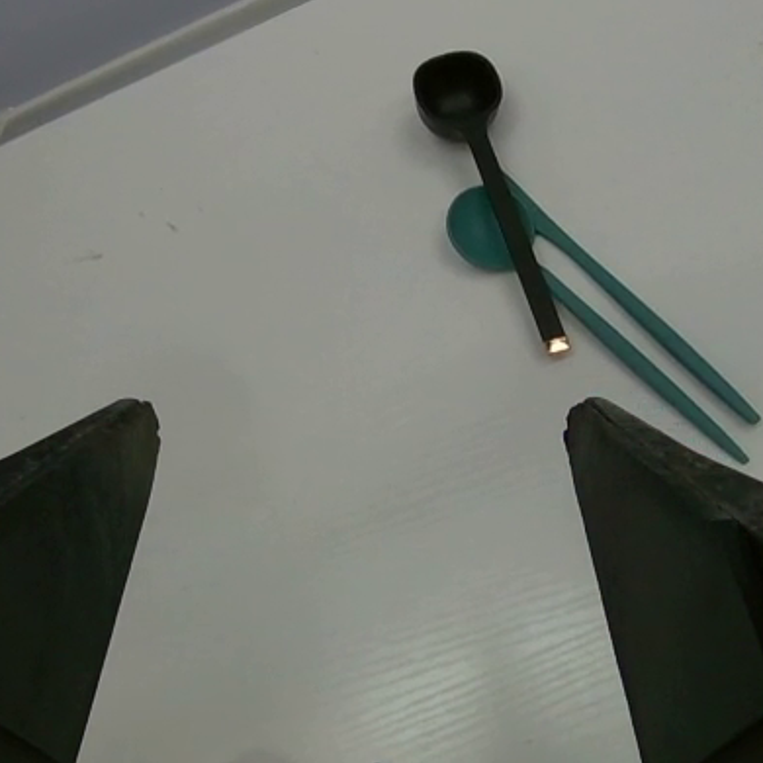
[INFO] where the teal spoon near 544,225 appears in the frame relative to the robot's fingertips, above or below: Above
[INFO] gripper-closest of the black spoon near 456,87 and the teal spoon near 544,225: The teal spoon
